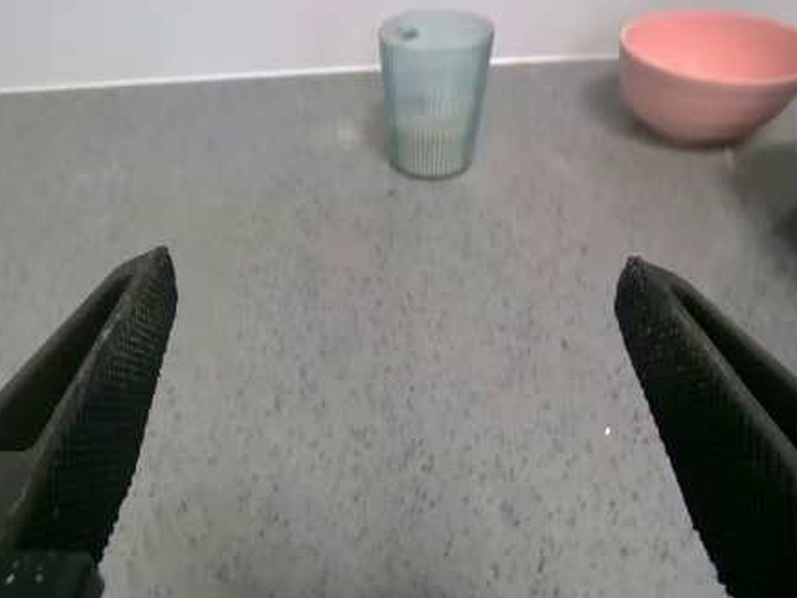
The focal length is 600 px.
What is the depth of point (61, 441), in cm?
7.6
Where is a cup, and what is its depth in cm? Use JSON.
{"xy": [436, 94], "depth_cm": 43.0}
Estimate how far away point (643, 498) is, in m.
0.28
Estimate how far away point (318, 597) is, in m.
0.26
